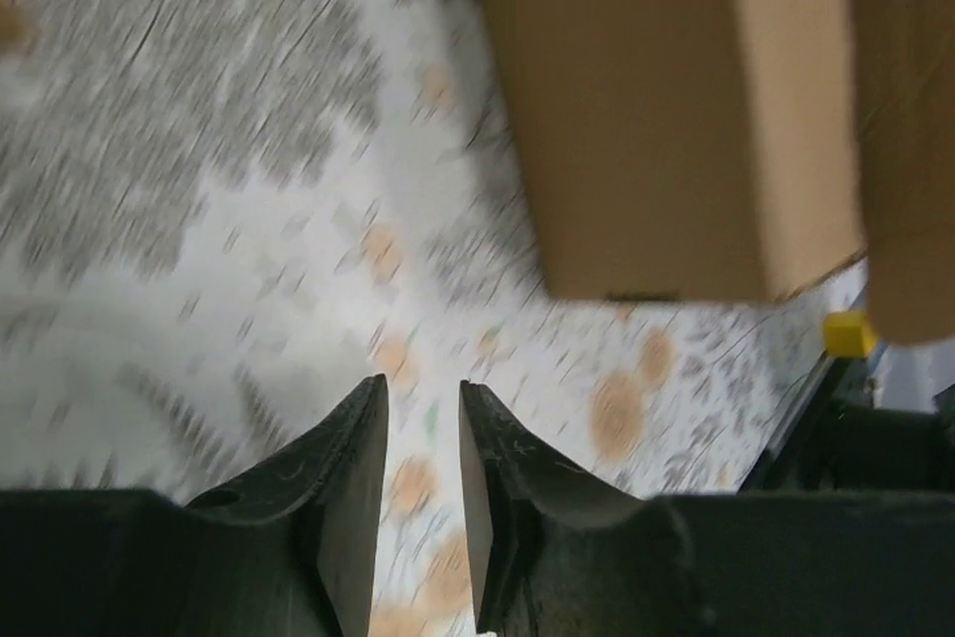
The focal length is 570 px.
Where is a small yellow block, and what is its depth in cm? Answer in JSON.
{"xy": [848, 332], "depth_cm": 41.3}
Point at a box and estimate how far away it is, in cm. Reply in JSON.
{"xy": [703, 112], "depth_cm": 15.3}
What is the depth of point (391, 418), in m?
0.184
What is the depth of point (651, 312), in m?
0.278
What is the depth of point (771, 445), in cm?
36.5
